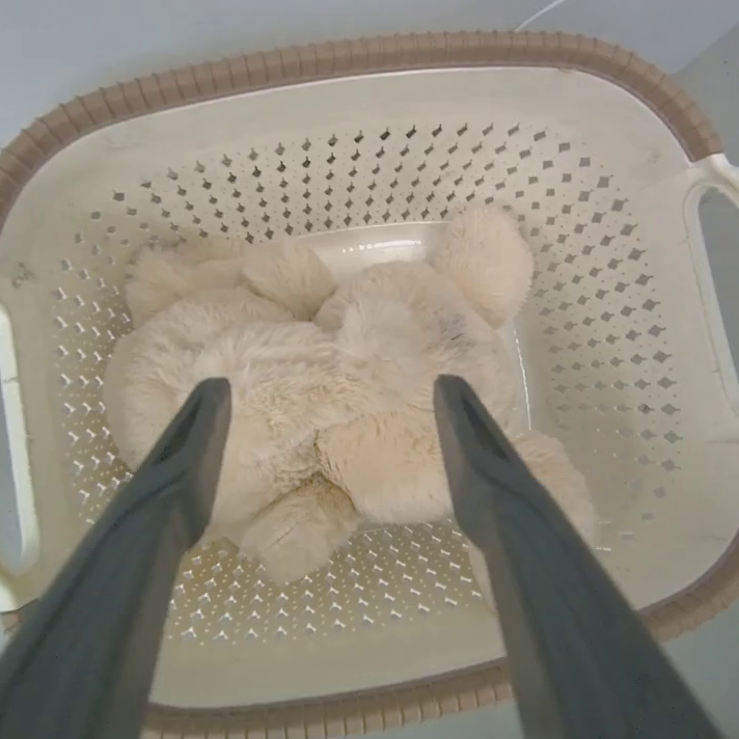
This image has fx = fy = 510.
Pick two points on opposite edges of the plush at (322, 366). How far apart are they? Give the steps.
Real size: about 15.5 cm
Endpoints: (307, 249), (346, 539)
Apparent size = sqrt((346 - 307)^2 + (539 - 249)^2) = 293 px
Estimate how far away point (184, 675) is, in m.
0.185
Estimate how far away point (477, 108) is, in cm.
22.6
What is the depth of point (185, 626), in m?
0.213
